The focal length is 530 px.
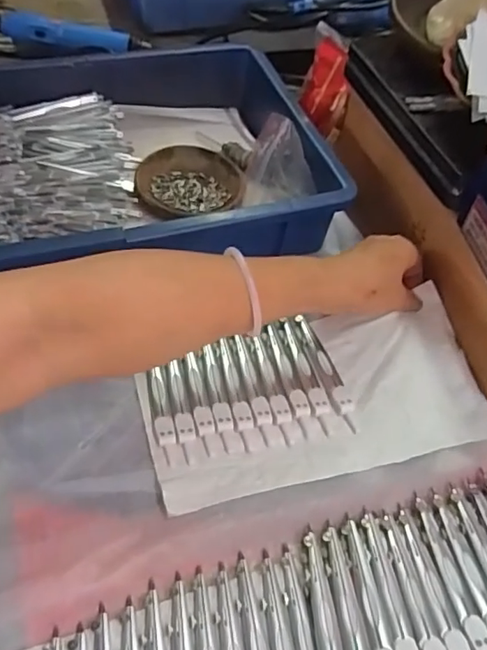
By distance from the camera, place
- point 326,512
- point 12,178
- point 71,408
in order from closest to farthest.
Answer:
point 326,512 → point 71,408 → point 12,178

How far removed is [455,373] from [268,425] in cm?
17.4

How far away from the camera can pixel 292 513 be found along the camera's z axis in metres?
0.357

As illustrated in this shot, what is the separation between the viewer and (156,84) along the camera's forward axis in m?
0.650

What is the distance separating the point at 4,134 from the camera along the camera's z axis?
0.548 metres

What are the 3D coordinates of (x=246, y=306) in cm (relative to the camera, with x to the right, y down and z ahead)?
(0.2, -1.0, 36.8)

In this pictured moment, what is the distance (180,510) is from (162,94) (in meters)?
0.499

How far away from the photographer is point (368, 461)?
15.52 inches

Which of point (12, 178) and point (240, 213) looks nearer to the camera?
point (240, 213)

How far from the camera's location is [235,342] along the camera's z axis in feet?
1.522

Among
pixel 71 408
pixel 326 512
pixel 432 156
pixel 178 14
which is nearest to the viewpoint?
pixel 326 512

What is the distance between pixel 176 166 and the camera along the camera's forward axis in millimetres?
601

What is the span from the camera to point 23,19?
2.422 ft

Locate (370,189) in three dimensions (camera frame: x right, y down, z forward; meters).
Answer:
(0.132, -0.137, 0.584)

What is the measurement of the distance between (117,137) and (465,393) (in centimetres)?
45.0

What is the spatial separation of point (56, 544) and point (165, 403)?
0.137 m

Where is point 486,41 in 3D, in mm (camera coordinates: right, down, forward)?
(199, -227, 476)

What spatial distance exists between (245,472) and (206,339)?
104 millimetres

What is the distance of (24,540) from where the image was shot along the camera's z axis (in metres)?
0.330

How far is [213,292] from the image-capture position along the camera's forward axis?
34.2 cm

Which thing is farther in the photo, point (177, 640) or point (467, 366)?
point (467, 366)

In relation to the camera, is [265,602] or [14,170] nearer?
[265,602]

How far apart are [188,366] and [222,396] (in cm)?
4.1
